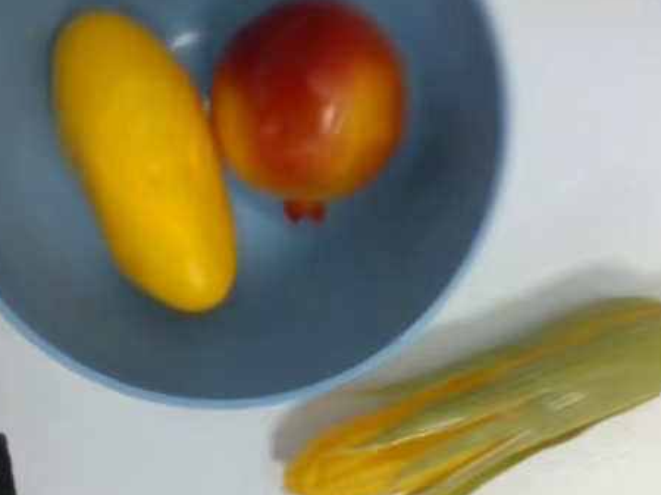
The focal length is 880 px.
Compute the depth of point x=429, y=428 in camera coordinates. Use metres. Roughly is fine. 0.36 meters.
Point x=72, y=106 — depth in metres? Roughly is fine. 0.33 meters.
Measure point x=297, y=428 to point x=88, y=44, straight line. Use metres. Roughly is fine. 0.18 meters.
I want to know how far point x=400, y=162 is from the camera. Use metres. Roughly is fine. 0.38 meters.
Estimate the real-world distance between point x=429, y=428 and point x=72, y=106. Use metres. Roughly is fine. 0.18 meters.
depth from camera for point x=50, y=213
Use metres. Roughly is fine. 0.35 meters.
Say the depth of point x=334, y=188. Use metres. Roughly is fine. 0.34 meters.
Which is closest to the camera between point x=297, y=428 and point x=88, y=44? Point x=88, y=44.
